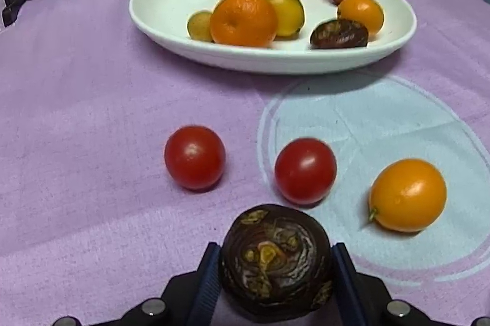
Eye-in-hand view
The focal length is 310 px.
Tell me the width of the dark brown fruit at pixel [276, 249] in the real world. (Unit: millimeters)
41
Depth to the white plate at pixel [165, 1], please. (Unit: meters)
0.252
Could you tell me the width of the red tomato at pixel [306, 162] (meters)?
0.028
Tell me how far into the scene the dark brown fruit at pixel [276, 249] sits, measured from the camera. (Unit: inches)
4.3
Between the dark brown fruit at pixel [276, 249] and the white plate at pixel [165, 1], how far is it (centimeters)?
26.4
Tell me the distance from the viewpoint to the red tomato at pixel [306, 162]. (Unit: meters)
0.134
